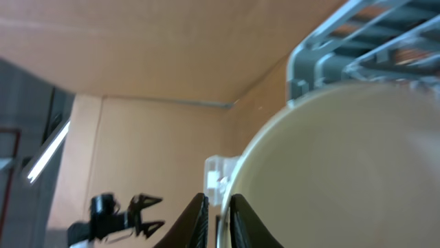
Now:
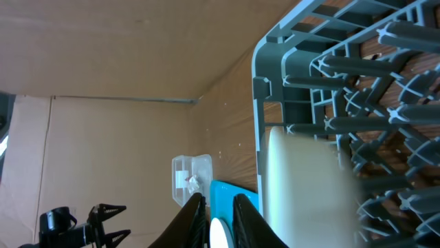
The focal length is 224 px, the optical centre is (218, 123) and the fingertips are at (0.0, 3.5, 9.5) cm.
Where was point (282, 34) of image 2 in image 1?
[318, 40]
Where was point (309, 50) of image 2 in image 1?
[345, 55]
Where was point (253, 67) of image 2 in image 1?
[289, 71]
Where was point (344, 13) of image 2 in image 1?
[377, 22]
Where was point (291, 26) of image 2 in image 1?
[326, 34]
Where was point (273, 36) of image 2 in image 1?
[309, 43]
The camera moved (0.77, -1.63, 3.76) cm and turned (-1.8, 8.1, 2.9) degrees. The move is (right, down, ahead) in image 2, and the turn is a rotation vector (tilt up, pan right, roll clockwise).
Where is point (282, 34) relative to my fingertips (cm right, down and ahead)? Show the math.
Same point in image 1: (318, 40)
Lens distortion: small
Without the rotation = (318, 40) rotated by (1.8, -8.1, -2.9) degrees = (279, 32)
Disparity in x = 279 - 282 = -3 px, too small to triangulate
Depth ≈ 25.3 cm
Right of the camera = (x - centre x) × depth / focal length = (282 - 218) × 25.3 / 224 = 7.2 cm
Down from the camera = (y - centre y) × depth / focal length = (34 - 123) × 25.3 / 224 = -10.1 cm
From the fingertips = (right, down, depth) - fingertips = (7.2, -10.1, 25.3) - (0.0, 3.5, 9.5) = (7.2, -13.6, 15.8) cm
Would the fingertips close on that exact spot? no
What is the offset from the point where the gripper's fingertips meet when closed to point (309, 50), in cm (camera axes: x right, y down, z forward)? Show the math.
Same point in image 1: (345, 55)
Lens distortion: small
Without the rotation = (345, 55) rotated by (1.8, -8.1, -2.9) degrees = (304, 47)
Disparity in x = 304 - 309 = -5 px, too small to triangulate
Depth ≈ 28.0 cm
Right of the camera ≈ 11.6 cm
Down from the camera ≈ -9.1 cm
From the fingertips = (right, down, depth) - fingertips = (11.6, -9.1, 28.0) - (0.0, 3.5, 9.5) = (11.6, -12.6, 18.5) cm
Would the fingertips close on that exact spot? no
